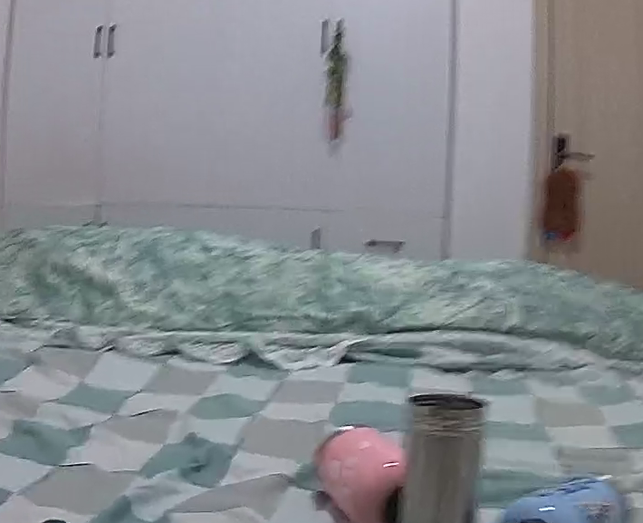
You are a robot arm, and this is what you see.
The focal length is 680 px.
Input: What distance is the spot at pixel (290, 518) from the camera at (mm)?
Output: 582
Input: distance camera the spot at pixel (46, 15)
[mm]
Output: 2431
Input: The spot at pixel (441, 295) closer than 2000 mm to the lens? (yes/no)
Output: yes
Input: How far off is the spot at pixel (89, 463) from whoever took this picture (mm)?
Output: 682
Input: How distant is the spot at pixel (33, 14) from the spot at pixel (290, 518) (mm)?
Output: 2495
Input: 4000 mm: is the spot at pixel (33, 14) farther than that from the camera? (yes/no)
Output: no
